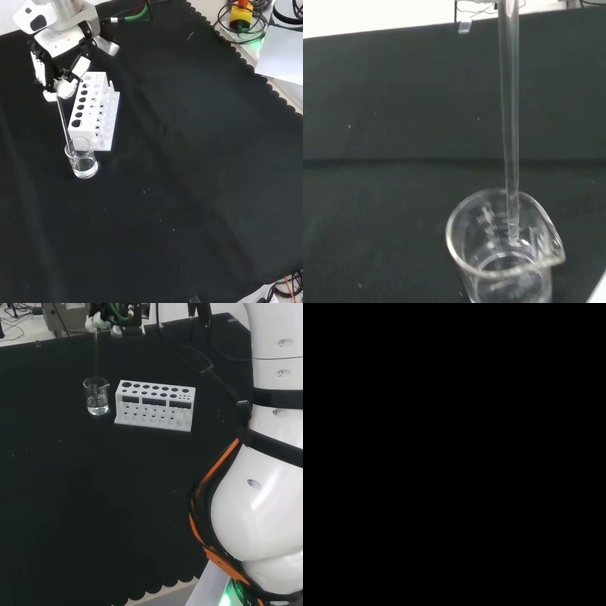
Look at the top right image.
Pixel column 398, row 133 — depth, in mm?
492
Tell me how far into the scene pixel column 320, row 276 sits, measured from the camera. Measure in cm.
36.3
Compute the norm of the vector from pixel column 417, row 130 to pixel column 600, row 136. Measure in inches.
8.5
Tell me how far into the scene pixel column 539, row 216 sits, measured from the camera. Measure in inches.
10.2
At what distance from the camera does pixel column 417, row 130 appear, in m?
0.490
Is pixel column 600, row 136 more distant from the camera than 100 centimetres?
no
